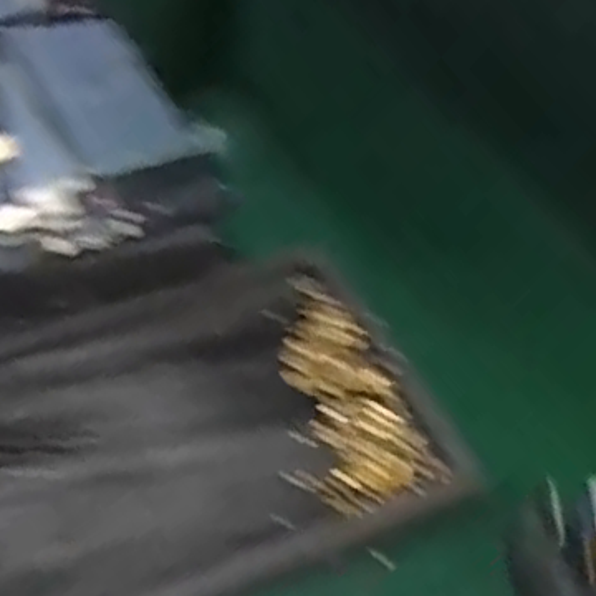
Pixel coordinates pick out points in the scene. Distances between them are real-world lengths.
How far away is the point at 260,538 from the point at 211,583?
0.091 ft

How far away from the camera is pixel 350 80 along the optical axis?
72.1cm

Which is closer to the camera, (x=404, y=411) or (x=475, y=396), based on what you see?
(x=404, y=411)

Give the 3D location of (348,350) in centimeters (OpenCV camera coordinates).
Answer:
(2.3, 2.4, 48.9)

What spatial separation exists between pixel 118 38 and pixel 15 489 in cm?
28.0

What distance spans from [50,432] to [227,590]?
104mm

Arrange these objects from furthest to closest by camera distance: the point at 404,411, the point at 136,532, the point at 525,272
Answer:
the point at 525,272
the point at 404,411
the point at 136,532

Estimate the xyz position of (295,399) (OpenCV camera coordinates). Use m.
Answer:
(-0.001, 0.045, 0.467)

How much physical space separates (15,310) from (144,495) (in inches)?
4.26

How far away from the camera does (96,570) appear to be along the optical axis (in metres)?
0.412

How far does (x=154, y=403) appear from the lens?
0.462 m

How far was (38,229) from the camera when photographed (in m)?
0.480

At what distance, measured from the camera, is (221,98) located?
2.179ft

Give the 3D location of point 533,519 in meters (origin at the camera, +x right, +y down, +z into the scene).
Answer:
(0.092, 0.087, 0.417)

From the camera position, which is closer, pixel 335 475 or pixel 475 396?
pixel 335 475

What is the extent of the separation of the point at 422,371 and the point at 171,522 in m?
0.258

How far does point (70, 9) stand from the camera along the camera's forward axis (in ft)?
1.967

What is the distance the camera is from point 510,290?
2.082 ft

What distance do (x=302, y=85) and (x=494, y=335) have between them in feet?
0.691

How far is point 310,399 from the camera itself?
18.41 inches

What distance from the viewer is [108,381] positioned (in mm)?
467

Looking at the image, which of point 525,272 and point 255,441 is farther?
point 525,272

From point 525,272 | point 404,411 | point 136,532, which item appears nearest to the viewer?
point 136,532
